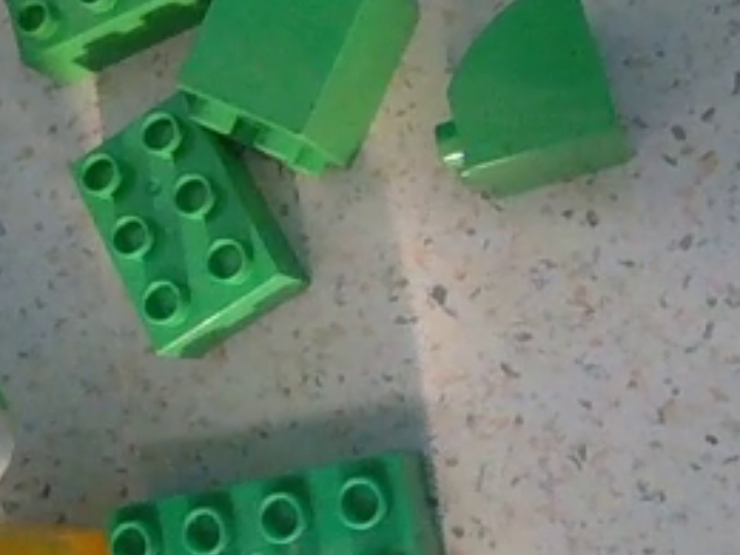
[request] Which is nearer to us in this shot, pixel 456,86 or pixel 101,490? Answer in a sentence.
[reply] That's pixel 456,86.
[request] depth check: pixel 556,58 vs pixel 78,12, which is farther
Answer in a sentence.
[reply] I think pixel 78,12.
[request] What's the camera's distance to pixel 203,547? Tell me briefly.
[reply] Approximately 22.3cm.
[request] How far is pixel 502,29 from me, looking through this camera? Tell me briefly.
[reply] Roughly 20.7cm.
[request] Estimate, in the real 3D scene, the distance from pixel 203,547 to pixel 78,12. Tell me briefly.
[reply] 12.0cm
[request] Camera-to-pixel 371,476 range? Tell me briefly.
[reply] 21.6cm, roughly.
